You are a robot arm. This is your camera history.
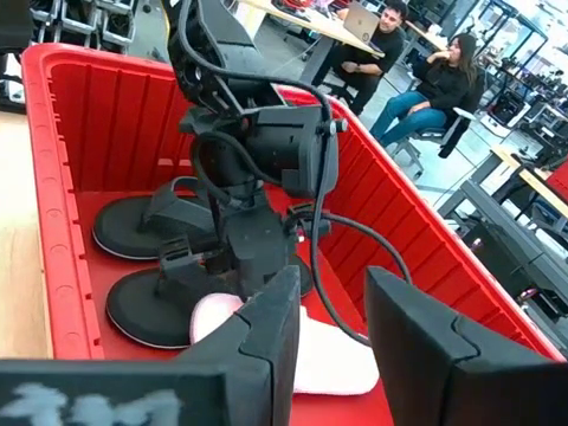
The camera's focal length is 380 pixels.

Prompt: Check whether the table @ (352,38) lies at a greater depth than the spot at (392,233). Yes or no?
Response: Yes.

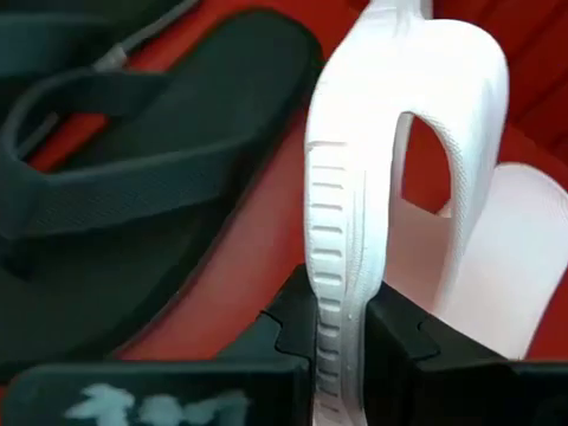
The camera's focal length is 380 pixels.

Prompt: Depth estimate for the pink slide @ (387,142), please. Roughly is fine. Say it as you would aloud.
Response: Eight centimetres.

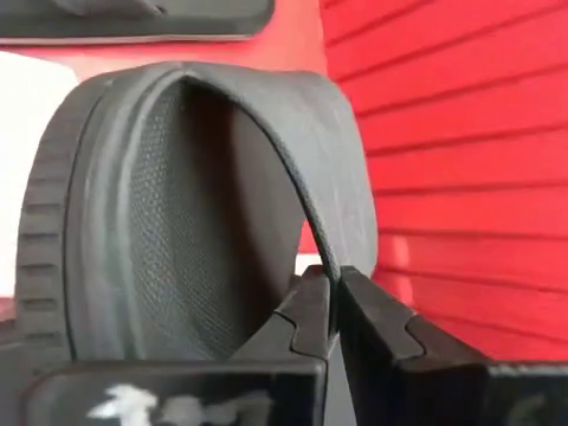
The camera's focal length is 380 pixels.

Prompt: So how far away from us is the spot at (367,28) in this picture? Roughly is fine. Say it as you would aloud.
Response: Twenty-nine centimetres.

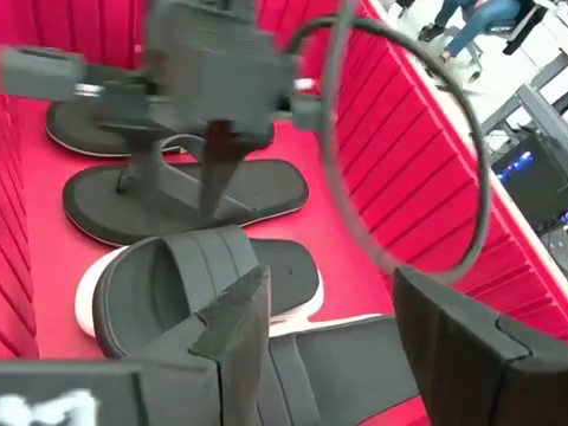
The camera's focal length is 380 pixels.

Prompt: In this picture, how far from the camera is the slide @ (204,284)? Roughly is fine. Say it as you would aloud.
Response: Thirty-one centimetres.

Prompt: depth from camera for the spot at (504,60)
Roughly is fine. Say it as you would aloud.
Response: Three hundred ninety-nine centimetres.

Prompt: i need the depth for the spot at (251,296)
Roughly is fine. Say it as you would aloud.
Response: Eight centimetres.

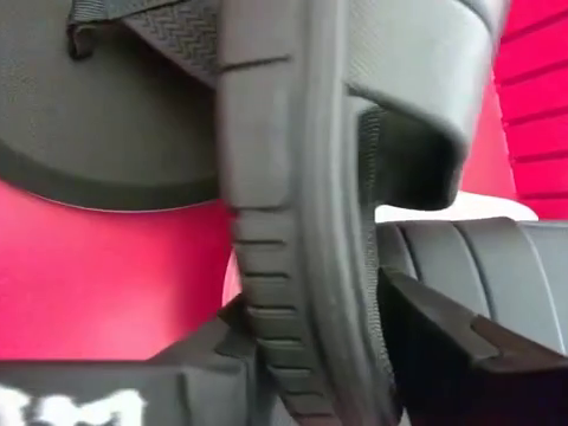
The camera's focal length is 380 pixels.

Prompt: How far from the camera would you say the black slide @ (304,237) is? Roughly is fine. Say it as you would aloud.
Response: Six centimetres.

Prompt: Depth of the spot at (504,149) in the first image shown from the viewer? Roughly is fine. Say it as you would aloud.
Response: Two hundred forty-two centimetres.

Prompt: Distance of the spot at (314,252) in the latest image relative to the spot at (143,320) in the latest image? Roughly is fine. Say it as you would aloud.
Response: Fourteen centimetres.

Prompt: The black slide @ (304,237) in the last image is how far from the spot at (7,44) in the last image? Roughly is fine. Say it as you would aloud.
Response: Fifteen centimetres.

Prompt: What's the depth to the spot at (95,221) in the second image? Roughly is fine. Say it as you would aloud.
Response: Eighteen centimetres.

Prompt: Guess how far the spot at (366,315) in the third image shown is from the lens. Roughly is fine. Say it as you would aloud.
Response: Seven centimetres.

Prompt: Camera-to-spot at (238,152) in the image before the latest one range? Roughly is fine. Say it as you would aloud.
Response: Twenty-five centimetres.

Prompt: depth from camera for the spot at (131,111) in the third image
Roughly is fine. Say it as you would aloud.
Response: Nine centimetres.

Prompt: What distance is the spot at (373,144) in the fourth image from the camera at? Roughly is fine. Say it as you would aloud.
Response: Fifty centimetres.

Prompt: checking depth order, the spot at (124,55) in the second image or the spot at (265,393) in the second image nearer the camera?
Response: The spot at (265,393) in the second image.

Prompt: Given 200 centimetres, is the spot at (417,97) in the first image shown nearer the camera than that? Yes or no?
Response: No.

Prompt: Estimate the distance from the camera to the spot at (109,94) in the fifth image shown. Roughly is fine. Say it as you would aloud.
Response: Sixteen centimetres.

